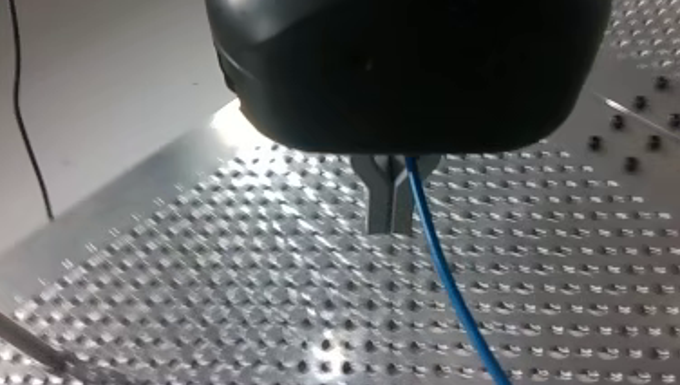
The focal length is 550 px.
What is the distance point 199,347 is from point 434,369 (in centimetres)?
15.2

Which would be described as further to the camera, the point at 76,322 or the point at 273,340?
the point at 76,322

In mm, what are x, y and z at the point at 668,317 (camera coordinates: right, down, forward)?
(200, 76, 333)

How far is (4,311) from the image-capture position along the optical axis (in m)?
0.396

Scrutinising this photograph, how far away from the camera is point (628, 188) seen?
0.392 metres

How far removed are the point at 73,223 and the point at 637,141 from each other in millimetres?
441

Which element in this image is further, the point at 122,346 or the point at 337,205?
the point at 337,205

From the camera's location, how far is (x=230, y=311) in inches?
14.67

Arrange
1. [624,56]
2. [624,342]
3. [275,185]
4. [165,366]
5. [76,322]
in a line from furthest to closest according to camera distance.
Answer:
[624,56]
[275,185]
[76,322]
[165,366]
[624,342]

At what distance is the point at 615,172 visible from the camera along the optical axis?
402mm

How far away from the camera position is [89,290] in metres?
0.398

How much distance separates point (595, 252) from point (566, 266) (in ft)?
0.074

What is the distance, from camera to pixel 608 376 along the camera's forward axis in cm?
31.6

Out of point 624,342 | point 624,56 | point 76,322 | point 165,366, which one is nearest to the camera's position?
point 624,342

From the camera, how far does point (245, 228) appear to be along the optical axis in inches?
16.25

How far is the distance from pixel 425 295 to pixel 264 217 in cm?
13.6

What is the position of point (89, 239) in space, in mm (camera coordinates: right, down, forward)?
(-192, 36, 425)

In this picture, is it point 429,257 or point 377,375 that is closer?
point 377,375

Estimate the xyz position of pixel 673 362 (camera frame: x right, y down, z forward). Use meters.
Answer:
(0.194, 0.099, 0.316)

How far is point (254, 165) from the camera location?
1.477 feet

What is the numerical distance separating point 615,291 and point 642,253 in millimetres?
34

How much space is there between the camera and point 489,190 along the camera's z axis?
40.7 centimetres

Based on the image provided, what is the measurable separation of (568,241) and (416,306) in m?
0.113
